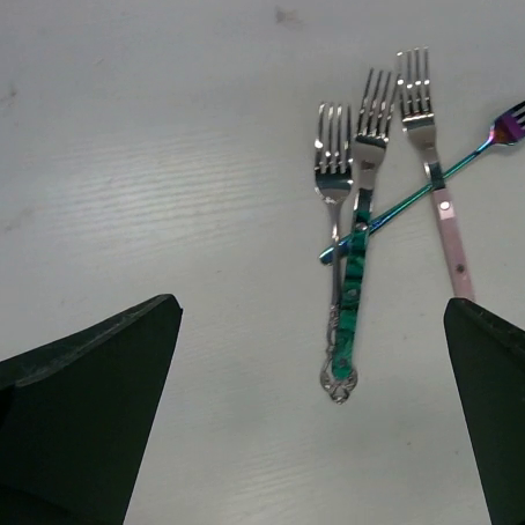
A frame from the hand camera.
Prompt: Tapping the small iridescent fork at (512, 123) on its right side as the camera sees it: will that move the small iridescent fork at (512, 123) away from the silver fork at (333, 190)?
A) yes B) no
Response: B

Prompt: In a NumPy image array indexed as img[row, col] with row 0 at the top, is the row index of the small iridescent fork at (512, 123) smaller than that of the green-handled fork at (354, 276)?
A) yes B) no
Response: A

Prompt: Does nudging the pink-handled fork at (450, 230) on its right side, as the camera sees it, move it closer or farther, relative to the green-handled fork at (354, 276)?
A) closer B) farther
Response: A

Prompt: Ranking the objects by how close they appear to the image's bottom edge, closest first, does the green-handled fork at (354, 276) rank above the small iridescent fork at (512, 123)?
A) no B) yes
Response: B

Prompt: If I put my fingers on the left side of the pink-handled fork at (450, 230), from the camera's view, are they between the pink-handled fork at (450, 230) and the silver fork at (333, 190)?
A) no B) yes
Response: B

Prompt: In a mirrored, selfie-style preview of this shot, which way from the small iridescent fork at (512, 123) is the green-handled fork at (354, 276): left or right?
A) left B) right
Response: B

